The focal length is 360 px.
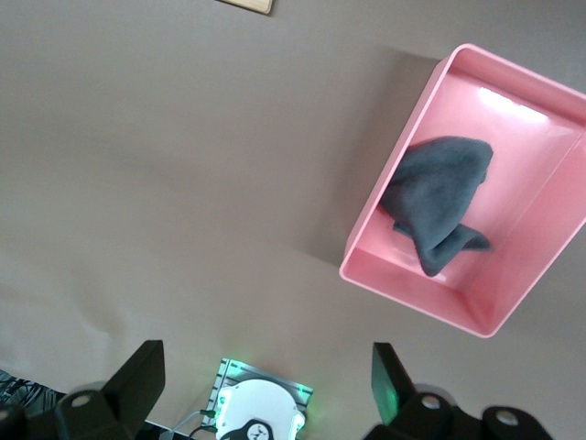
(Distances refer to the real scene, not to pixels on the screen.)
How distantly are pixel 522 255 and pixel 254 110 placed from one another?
44.6 cm

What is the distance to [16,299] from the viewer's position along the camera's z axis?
2.384 feet

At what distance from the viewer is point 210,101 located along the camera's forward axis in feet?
1.748

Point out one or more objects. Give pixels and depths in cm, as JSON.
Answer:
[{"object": "bin", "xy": [540, 266], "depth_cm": 46.7}]

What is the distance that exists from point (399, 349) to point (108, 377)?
0.627 m

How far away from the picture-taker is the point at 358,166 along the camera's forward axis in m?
0.544

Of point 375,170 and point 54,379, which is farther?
point 54,379

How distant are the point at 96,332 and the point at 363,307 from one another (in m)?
0.550

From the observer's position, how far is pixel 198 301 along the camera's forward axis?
2.196 feet

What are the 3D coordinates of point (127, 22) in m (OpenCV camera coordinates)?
(-0.242, -0.287, 0.507)

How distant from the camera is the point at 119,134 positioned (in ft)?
1.869

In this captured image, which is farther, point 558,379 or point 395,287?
point 558,379

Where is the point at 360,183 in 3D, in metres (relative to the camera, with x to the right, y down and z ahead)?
(0.101, -0.059, 0.553)

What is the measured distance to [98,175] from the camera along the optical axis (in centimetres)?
60.1

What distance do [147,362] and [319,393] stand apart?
26.01 inches

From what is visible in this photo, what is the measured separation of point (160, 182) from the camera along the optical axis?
23.27 inches

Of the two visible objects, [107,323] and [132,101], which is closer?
[132,101]

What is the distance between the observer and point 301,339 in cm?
67.1
